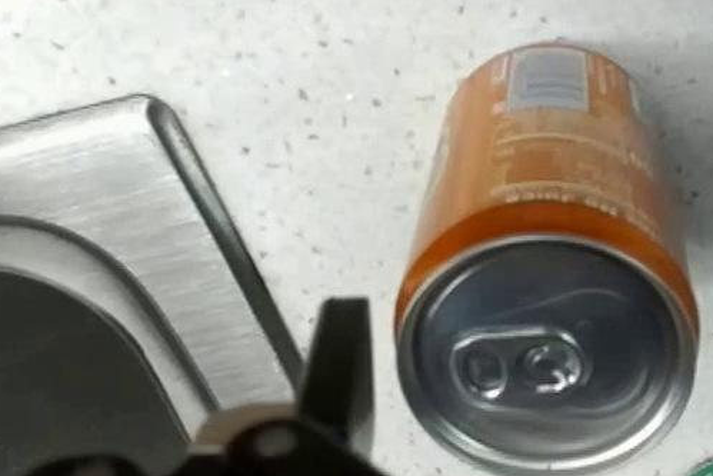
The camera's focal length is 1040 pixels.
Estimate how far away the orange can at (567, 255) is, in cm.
19.1
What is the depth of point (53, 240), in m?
0.308
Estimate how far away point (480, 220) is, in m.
0.186
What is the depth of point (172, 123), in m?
0.287
